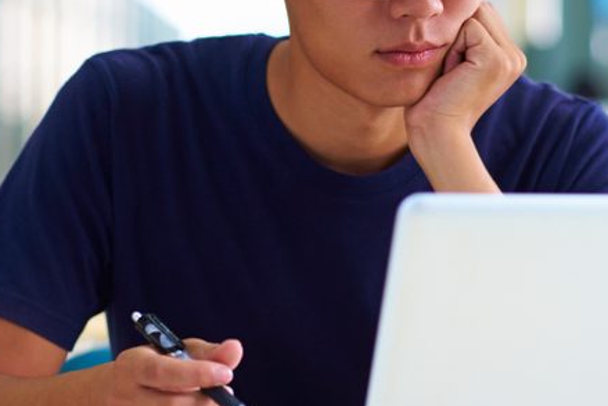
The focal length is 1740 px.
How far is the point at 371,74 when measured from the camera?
1.64m

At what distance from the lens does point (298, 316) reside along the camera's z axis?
1737 mm

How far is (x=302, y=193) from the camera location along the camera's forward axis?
5.71ft

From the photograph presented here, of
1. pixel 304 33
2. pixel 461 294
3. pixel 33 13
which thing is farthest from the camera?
pixel 33 13

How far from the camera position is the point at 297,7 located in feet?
5.51

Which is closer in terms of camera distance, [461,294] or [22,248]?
[461,294]

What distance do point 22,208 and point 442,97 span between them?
0.43 metres

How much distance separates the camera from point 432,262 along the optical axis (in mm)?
1076

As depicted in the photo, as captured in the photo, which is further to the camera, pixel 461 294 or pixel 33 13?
pixel 33 13

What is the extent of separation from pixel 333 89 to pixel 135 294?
291 millimetres

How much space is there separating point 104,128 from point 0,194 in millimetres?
127

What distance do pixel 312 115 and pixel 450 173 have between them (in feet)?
0.61

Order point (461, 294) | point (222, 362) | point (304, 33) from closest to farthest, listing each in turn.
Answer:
1. point (461, 294)
2. point (222, 362)
3. point (304, 33)

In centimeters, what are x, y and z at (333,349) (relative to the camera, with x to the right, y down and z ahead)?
(3, 15, 174)

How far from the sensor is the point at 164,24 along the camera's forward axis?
3099 cm

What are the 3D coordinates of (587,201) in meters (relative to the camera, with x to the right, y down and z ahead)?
(0.18, 0.00, 1.11)

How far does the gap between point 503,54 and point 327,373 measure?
36 centimetres

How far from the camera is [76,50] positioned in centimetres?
1827

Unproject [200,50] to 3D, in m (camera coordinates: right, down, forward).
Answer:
(-0.11, -0.16, 1.88)

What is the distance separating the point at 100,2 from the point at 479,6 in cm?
1941

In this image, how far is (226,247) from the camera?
175 centimetres

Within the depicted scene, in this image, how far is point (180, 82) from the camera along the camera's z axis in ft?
6.00

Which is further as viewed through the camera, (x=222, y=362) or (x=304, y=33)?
(x=304, y=33)
